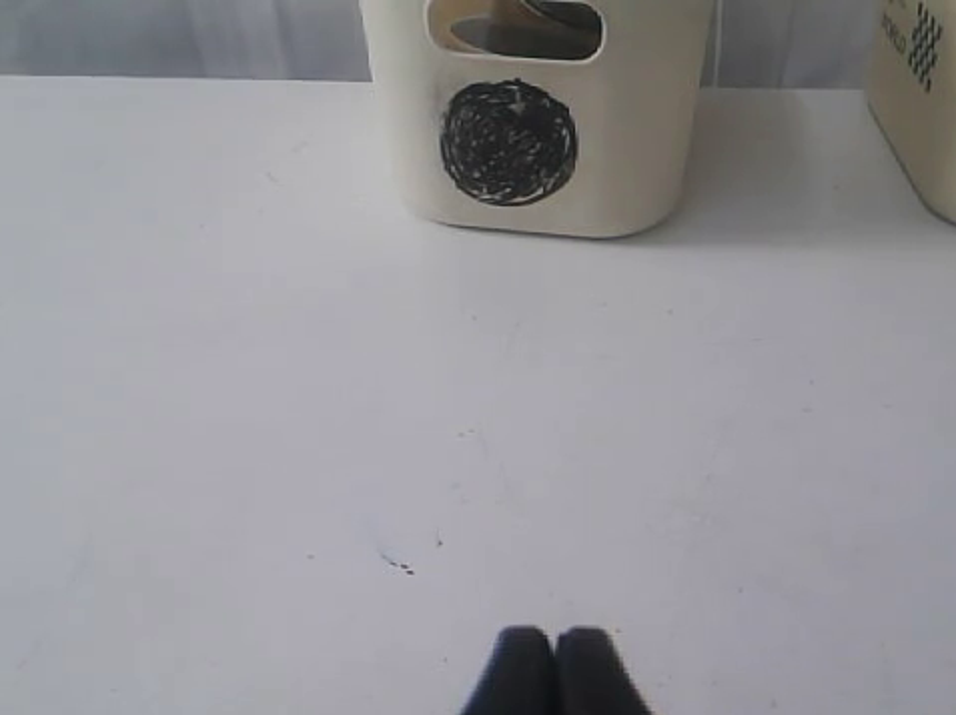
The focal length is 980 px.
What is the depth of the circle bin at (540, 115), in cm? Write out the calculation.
True span ≈ 14.9 cm
Edge pixels: (383, 118), (692, 118)
Span in pixels = 692 − 383 = 309 px
Distance = focal length × true span ÷ span in pixels = 980 × 14.9 ÷ 309 = 47.3 cm
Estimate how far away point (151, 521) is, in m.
0.342
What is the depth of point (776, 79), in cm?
69.9
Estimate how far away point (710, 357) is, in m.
0.429
